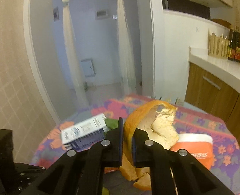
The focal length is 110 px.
**Question:** I want to know how far the tipped orange cup at (195, 150) is from the camera.
(A) 160 mm
(B) 670 mm
(C) 327 mm
(D) 78 mm
**Answer:** A

**Question:** camera to the orange peel at (161, 127) distance pls
(A) 72 mm
(B) 128 mm
**Answer:** B

**Question:** Is the spot at (74, 172) nearer than 26 mm to the camera or not?
(A) No
(B) Yes
**Answer:** A

**Question:** The spot at (191, 15) further away than the spot at (133, 69)?
(A) Yes
(B) No
**Answer:** B

**Question:** What's the camera depth reading for the spot at (72, 90)?
(A) 1035 mm
(B) 1825 mm
**Answer:** A

**Question:** In this picture, how far from the camera is the spot at (74, 146)?
(A) 241 mm
(B) 120 mm
**Answer:** A

**Question:** what depth is the spot at (209, 28) at
(A) 918 mm
(B) 1954 mm
(C) 432 mm
**Answer:** C

**Question:** How far is the tipped orange cup at (195, 150) away from the spot at (133, 69)?
(A) 1710 mm
(B) 863 mm
(C) 3390 mm
**Answer:** B

